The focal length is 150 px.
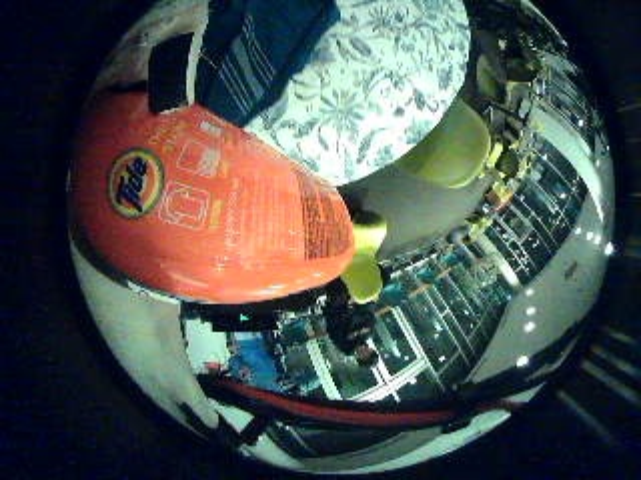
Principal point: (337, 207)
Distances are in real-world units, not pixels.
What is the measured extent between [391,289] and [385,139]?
294.6 centimetres

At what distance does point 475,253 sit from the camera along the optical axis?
3.425 m

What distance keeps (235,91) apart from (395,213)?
2.165m

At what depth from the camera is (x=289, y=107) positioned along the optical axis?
24.3 cm

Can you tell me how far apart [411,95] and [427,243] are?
4.109 meters

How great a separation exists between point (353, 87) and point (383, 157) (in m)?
0.204

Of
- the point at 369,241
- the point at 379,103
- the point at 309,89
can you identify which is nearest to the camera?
the point at 309,89

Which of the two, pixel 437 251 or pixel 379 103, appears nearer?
pixel 379 103

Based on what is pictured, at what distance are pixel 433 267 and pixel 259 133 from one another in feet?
14.223

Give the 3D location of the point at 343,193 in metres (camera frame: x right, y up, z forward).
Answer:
(0.019, 0.079, 1.485)

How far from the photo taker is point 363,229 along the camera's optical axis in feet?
4.561

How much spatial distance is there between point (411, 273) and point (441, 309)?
4.226 feet

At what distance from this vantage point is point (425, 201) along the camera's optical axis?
2.203 metres

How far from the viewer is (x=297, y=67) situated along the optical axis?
165 mm

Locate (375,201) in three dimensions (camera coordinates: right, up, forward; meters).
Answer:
(0.399, -0.001, 1.744)

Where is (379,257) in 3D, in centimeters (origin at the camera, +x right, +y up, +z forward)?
(78.2, -116.0, 293.9)

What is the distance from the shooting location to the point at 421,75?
0.893 feet

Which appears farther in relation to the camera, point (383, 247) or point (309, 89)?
point (383, 247)

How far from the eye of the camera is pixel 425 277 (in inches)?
122.10

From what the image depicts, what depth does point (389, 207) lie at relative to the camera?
75.71 inches

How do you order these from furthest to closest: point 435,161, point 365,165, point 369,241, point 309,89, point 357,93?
1. point 369,241
2. point 435,161
3. point 365,165
4. point 357,93
5. point 309,89

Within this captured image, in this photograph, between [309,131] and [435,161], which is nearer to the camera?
[309,131]

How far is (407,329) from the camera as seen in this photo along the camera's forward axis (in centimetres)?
254.1
